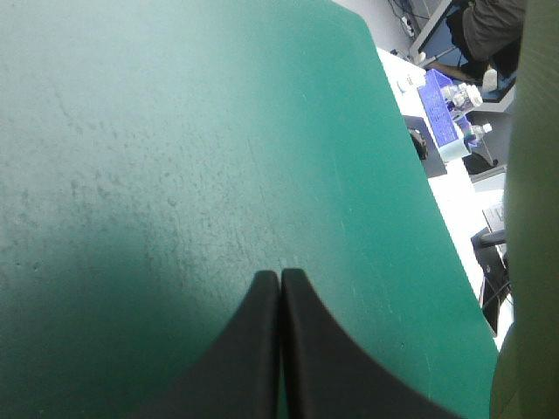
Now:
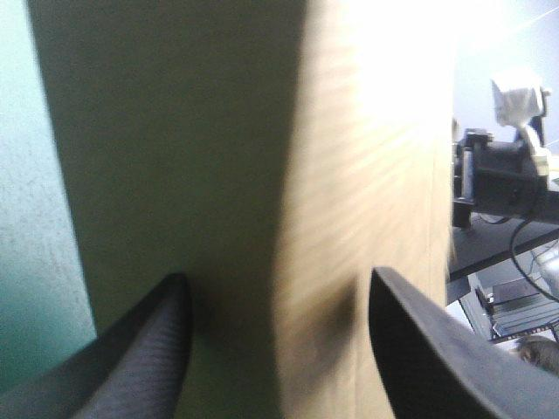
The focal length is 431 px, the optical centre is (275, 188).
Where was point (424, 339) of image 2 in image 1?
on the gripper
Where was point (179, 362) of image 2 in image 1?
on the gripper
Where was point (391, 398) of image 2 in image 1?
on the gripper
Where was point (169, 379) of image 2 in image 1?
on the gripper
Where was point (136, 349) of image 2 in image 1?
on the gripper
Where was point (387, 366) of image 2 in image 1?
on the gripper
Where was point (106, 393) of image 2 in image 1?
on the gripper
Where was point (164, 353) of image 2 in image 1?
on the gripper
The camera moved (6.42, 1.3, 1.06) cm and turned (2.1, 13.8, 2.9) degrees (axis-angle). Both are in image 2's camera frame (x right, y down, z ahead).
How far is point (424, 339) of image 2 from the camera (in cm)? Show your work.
Same point in image 1: it moves with the camera, so can't triangulate
Depth: about 8.1 cm
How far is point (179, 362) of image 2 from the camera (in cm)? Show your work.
Same point in image 1: it moves with the camera, so can't triangulate
Depth: about 10.5 cm
